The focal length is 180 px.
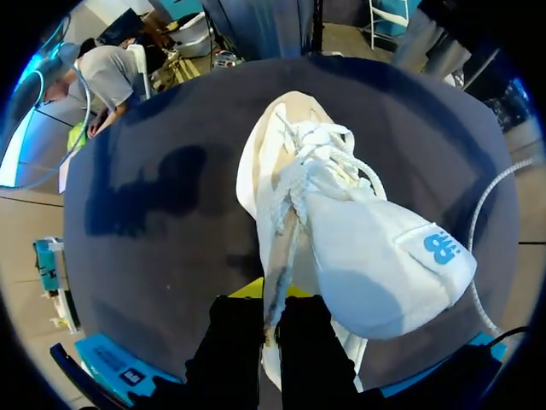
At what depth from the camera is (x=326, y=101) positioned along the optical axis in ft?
0.742

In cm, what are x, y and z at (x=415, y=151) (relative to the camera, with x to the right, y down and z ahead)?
(21.8, -8.7, 19.9)

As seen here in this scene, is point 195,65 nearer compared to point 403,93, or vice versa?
point 403,93

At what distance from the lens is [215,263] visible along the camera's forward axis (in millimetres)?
230

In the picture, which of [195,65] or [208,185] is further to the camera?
[195,65]

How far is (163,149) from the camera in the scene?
0.264m

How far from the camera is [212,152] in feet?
0.806

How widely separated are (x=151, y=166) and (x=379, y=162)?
366mm

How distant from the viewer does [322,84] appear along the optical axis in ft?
0.752

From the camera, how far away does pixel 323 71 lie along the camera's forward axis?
23.1cm

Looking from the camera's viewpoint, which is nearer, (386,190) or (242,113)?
(386,190)

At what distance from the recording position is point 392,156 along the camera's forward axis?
0.673 feet

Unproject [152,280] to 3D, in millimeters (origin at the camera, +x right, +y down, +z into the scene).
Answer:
(-206, 124, 245)

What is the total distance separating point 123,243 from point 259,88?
381 millimetres

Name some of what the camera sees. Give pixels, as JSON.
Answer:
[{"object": "white tongue", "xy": [384, 266]}, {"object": "shoe", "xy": [290, 163]}]

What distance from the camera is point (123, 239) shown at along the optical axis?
26.5cm

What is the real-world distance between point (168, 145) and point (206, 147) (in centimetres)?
8.3

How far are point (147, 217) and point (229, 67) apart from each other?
316mm
